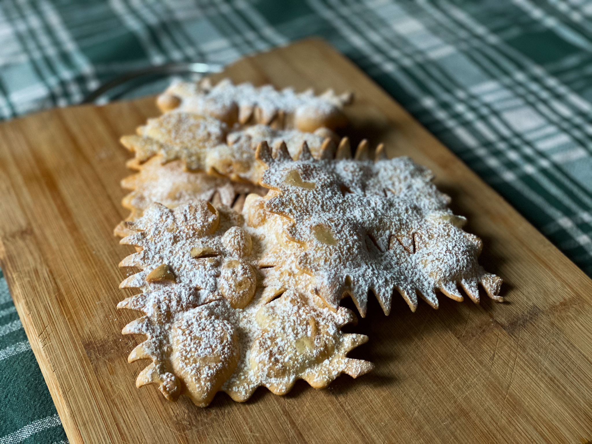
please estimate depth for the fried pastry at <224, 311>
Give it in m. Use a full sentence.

Measured from the camera, the fried pastry at <224, 311> is 0.280m away.

